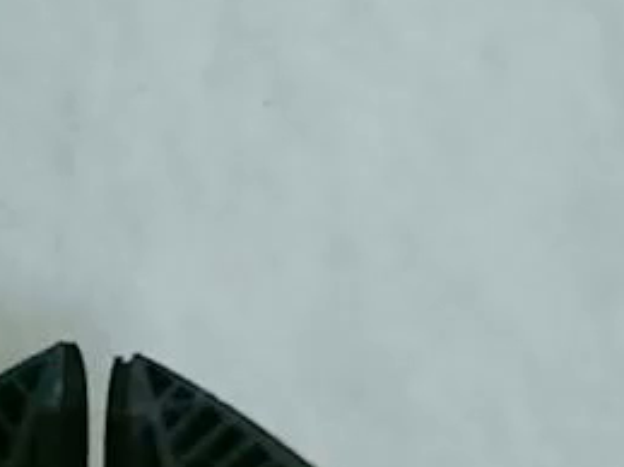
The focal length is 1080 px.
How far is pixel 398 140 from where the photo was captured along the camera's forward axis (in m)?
0.167

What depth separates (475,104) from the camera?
0.169 metres

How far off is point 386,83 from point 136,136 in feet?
0.127

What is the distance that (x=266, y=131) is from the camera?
0.163 meters

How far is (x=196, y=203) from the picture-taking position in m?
0.160

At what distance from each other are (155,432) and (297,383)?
0.149ft

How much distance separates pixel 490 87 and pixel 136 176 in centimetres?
5.5

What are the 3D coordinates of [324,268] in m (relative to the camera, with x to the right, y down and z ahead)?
(0.002, 0.005, 0.163)

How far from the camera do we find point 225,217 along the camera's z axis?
161 mm

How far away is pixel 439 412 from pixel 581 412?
0.021 meters

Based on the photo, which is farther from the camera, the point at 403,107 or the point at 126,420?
the point at 403,107

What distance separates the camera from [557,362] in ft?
0.550

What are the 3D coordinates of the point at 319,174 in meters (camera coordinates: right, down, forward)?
(0.001, -0.009, 0.164)

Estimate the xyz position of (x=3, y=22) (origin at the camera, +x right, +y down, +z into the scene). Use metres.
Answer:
(-0.045, -0.031, 0.157)

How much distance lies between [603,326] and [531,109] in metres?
0.034

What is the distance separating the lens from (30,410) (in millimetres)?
118

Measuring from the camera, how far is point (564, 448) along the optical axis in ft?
0.547

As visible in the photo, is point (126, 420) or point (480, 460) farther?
point (480, 460)

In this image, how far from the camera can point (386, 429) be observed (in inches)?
6.40
